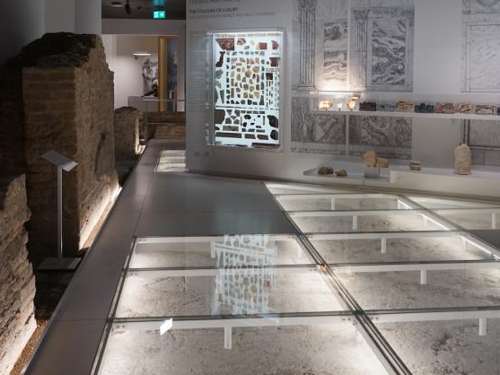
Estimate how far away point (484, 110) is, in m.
10.008
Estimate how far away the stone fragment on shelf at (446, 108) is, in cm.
1027.3
